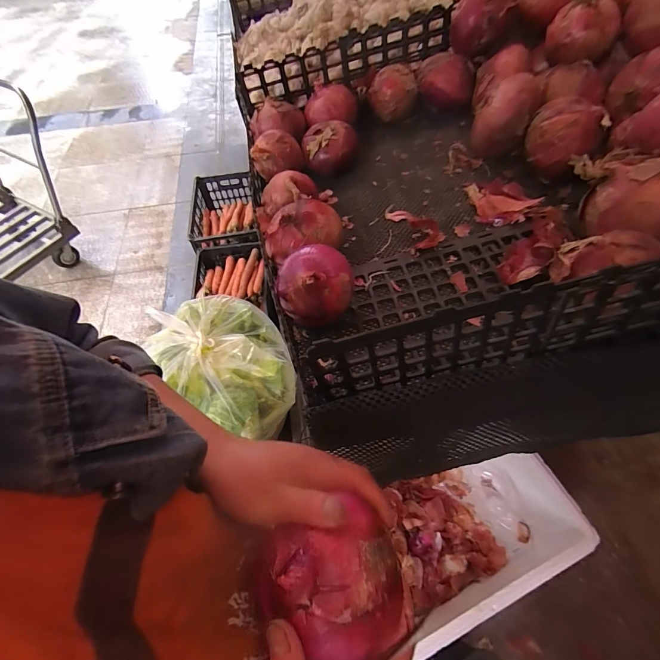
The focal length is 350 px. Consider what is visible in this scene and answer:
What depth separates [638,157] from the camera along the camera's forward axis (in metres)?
0.373

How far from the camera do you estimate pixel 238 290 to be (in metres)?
1.447

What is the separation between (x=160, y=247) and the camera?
215.3 cm

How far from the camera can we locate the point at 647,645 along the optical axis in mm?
862

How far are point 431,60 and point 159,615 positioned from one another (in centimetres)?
81.5

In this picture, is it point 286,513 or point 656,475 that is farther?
point 656,475

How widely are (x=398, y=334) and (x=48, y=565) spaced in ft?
0.819

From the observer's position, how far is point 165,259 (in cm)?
214.3

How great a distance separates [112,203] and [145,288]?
0.905 metres

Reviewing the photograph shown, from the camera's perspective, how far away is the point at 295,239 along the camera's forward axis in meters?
0.448

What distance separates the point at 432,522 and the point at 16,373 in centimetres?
102.1

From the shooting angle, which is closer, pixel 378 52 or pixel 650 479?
pixel 378 52

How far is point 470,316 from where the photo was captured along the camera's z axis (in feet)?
0.944

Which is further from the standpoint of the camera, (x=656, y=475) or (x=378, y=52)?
(x=656, y=475)

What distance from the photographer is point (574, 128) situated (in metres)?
0.446

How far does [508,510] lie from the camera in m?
0.938

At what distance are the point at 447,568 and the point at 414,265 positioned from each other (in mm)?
849

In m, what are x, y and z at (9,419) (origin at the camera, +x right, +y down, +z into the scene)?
(-0.136, 0.038, 0.149)

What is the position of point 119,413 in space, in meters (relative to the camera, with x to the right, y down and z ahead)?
(-0.110, 0.044, 0.183)

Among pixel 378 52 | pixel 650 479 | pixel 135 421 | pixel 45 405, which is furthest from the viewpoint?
pixel 650 479

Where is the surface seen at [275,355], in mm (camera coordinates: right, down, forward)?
(-154, 73, 986)

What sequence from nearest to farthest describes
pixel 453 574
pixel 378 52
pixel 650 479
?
1. pixel 378 52
2. pixel 453 574
3. pixel 650 479

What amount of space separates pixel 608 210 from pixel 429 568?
3.004ft
